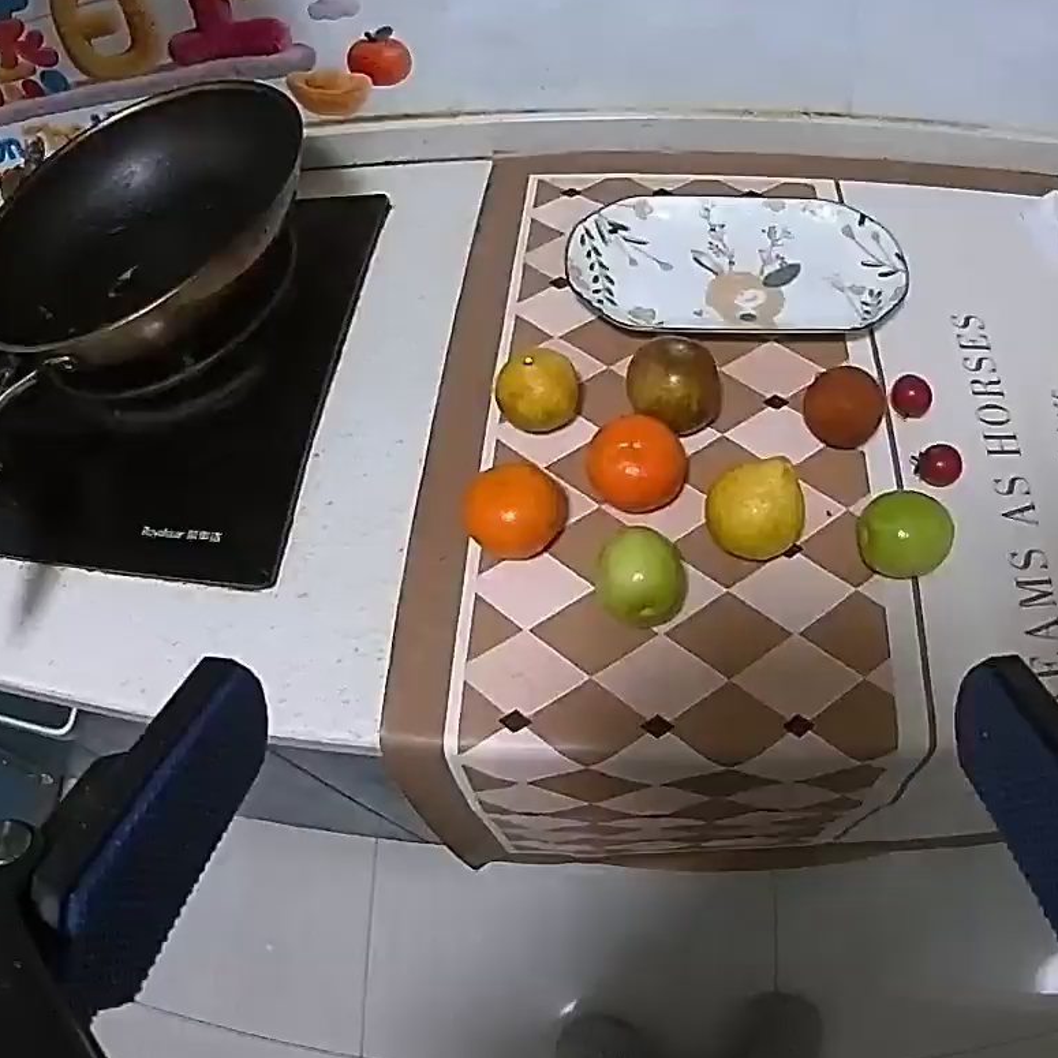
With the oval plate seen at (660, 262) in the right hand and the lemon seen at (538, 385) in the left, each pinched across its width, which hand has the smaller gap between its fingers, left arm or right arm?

left arm

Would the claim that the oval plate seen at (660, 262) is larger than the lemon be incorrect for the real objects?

no

